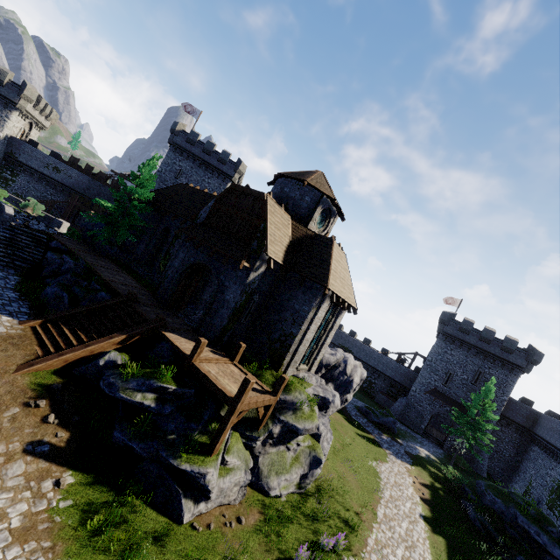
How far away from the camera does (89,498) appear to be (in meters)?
8.73

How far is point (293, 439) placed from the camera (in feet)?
47.6

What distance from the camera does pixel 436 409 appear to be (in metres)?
38.7

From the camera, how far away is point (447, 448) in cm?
3694

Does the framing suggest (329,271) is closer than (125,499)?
No

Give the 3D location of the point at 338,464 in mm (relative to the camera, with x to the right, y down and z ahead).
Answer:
(3741, 11841, 18000)

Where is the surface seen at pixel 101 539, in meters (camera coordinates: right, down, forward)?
(-5.06, 7.38, 7.96)

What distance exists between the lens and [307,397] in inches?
607

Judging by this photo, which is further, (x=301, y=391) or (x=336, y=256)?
(x=336, y=256)

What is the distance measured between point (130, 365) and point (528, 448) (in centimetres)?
4749

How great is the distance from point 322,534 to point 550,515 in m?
27.4

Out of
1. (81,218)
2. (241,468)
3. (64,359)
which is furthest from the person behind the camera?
(81,218)

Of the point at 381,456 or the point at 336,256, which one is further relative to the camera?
the point at 381,456

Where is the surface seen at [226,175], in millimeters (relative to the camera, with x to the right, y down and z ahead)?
(-8198, -15929, 42656)

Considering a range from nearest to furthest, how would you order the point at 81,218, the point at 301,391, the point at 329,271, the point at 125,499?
the point at 125,499 → the point at 301,391 → the point at 329,271 → the point at 81,218

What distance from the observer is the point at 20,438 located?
8.75 metres

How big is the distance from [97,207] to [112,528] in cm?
4428

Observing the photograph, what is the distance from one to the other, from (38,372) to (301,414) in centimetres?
1143

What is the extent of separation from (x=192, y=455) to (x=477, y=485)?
95.1 ft

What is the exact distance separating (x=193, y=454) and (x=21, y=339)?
27.3ft

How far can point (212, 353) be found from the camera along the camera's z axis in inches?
559

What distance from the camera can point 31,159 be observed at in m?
38.5

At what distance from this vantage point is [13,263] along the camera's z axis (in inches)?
674
